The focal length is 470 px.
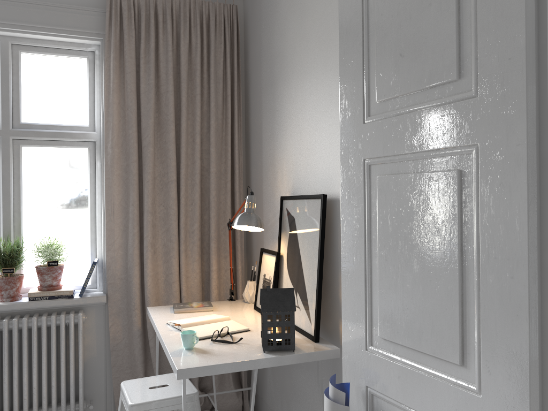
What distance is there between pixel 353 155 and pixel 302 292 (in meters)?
0.82

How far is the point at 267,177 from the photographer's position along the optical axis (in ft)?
9.12

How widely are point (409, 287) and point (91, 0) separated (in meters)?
2.57

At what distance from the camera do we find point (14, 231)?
9.16ft

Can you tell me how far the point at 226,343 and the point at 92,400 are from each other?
4.57 feet

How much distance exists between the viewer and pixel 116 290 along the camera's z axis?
111 inches

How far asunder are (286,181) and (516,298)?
156 cm

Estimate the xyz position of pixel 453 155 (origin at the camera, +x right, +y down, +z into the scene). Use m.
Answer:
(0.46, -0.12, 1.21)

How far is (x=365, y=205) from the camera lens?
1.50 meters

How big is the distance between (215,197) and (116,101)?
31.9 inches

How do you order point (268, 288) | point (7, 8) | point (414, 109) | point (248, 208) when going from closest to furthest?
point (414, 109) < point (268, 288) < point (248, 208) < point (7, 8)

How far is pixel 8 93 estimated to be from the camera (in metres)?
2.76

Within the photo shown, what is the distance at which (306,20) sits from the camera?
7.33ft

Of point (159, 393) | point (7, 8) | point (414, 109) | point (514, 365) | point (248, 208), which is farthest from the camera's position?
point (7, 8)

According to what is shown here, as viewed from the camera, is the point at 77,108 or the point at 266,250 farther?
the point at 77,108

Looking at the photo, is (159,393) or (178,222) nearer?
(159,393)

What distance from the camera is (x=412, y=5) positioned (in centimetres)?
132

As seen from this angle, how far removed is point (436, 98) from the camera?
1255 millimetres

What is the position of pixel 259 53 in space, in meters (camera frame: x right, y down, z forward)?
(-0.09, -0.92, 2.89)

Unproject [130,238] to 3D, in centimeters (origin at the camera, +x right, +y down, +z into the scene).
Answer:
(-85, 20, 280)

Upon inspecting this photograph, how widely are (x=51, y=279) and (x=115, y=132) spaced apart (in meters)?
0.92

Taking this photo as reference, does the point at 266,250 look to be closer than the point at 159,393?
No

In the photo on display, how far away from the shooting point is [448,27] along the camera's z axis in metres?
1.21
